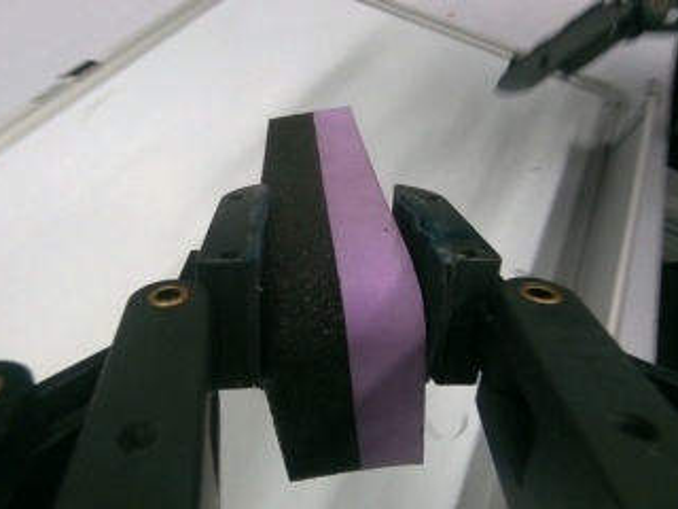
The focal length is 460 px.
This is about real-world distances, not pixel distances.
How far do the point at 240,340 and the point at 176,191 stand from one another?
16.9 centimetres

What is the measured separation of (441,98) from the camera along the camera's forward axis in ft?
1.02

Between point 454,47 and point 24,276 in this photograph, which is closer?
point 24,276

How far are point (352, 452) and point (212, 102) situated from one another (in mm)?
236

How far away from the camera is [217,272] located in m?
0.08

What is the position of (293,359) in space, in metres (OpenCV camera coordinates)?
(-0.008, 0.019, 0.081)

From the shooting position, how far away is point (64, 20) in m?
0.30

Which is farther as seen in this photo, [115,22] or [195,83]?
[115,22]

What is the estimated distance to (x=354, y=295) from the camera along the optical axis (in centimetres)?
8.3

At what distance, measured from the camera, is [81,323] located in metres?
0.18

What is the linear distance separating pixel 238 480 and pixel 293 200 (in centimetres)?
10.9

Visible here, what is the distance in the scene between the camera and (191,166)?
0.24 meters

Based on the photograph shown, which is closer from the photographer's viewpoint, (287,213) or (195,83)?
(287,213)

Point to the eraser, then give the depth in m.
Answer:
(344, 308), 0.082 m

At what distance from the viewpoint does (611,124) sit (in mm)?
322

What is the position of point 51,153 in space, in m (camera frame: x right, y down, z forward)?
(-0.149, -0.052, 0.228)

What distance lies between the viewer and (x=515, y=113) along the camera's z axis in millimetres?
315

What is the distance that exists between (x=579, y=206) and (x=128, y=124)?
0.26 meters
